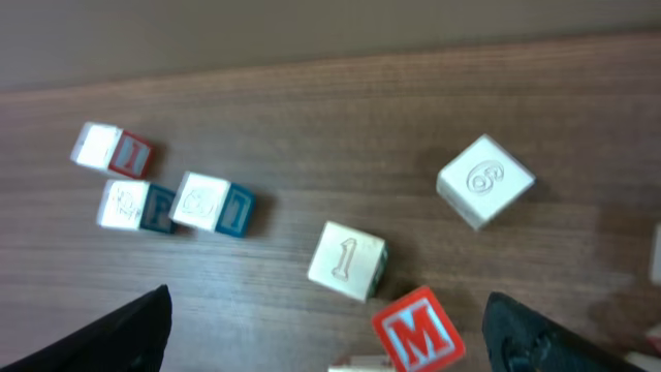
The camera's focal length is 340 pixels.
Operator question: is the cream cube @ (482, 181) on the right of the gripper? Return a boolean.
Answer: True
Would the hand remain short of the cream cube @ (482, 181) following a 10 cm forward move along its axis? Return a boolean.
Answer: False
